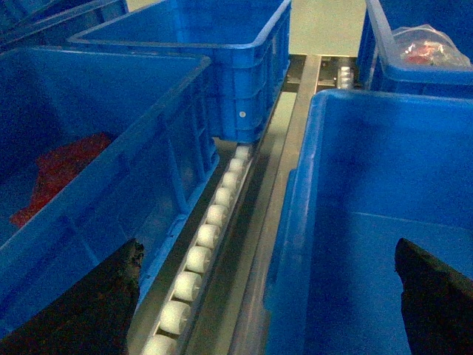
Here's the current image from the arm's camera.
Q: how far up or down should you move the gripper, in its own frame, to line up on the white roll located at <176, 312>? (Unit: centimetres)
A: The gripper's vertical error to the white roll located at <176, 312>, expressed in its own frame, is 21.0 centimetres down.
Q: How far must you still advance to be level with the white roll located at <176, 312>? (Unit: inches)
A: Close to 5.1 inches.
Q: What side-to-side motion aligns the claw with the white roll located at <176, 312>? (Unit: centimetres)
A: 7.9 centimetres to the left, roughly.
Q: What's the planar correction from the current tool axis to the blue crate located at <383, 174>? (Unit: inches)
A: You'd move 5.9 inches to the right and 3.7 inches down.
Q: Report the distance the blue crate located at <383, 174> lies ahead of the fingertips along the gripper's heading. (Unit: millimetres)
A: Approx. 222 millimetres.
